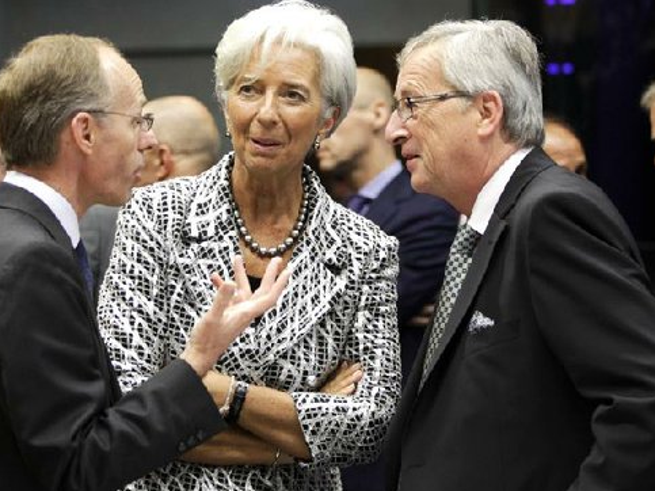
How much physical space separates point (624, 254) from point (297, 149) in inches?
33.4

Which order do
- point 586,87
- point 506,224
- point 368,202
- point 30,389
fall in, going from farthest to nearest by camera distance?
1. point 586,87
2. point 368,202
3. point 506,224
4. point 30,389

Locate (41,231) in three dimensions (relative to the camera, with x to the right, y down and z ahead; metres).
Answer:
(-0.48, -0.02, 2.45)

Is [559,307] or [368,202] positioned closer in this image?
[559,307]

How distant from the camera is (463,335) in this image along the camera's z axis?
2.75 meters

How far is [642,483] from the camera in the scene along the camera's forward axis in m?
2.52

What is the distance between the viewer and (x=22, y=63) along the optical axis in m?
2.60

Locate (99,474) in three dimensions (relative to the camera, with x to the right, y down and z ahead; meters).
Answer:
(-0.37, 0.37, 2.34)

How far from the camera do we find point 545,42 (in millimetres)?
6976

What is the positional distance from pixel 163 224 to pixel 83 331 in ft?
2.41

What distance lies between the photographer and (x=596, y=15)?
697cm

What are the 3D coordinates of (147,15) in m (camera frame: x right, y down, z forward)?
(-0.93, -1.18, 7.47)

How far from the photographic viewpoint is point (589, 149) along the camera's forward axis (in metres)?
6.91

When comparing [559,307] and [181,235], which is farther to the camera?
[181,235]

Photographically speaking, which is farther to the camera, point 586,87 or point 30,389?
point 586,87

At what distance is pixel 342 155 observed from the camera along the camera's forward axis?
5.02 m

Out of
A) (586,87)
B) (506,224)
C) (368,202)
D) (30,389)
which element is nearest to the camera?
(30,389)

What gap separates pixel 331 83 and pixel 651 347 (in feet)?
3.26

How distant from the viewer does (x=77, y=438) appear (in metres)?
2.32

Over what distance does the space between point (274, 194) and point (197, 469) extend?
621 mm

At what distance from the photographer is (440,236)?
4462 millimetres

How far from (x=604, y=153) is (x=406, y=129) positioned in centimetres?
407

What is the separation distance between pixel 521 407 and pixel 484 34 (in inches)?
30.4
